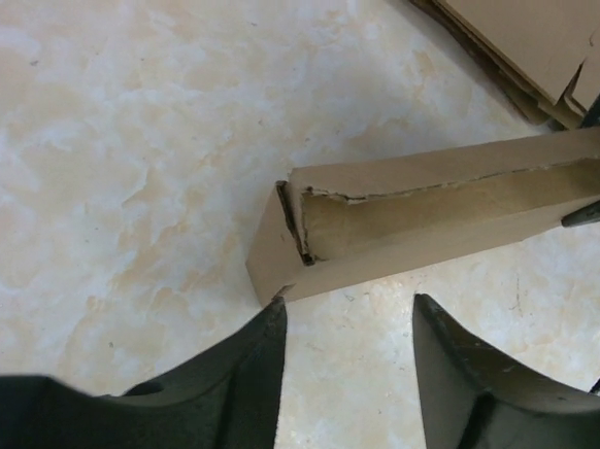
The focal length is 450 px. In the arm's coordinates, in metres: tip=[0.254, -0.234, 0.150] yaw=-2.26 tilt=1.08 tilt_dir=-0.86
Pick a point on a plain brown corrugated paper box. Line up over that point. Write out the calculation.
Plain brown corrugated paper box: pixel (365, 220)
Going straight down, the gripper lands at: (286, 317)
Error right in the image ≈ 0.004 m
Error up in the image ≈ 0.029 m
Image right, in the arm's axes = (cos(yaw), sin(yaw)) = (cos(-2.26), sin(-2.26)) = (-0.636, -0.772)
Image up, in the arm's axes = (-sin(yaw), cos(yaw)) = (0.772, -0.636)
Move = error right × image right + error up × image up = 0.004 × (-0.636, -0.772) + 0.029 × (0.772, -0.636) = (0.020, -0.022) m
Goal = tip + move = (0.254, -0.234) + (0.020, -0.022) = (0.274, -0.256) m
Length of the move = √(0.020² + (-0.022)²) = 0.030 m
Already lined up (within 0.02 m)? 0.030 ≥ 0.02, so no
